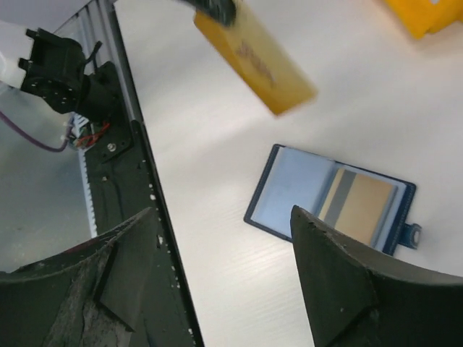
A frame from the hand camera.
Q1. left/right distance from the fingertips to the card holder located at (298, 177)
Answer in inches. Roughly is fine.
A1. 3 inches to the right.

